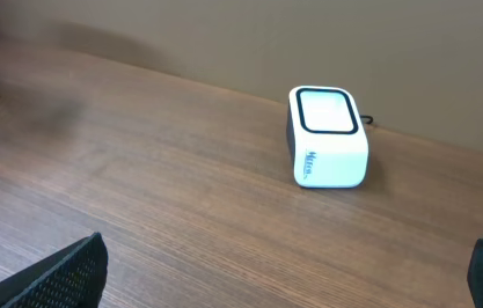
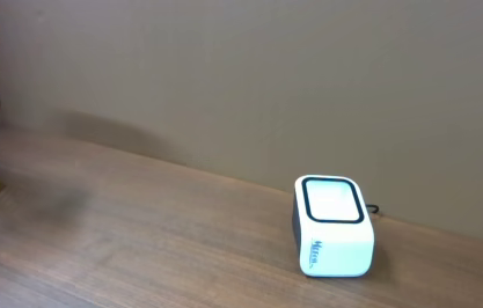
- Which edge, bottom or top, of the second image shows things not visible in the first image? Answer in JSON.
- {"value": "top"}
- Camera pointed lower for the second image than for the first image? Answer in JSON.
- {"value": "no"}
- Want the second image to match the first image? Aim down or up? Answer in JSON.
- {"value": "down"}
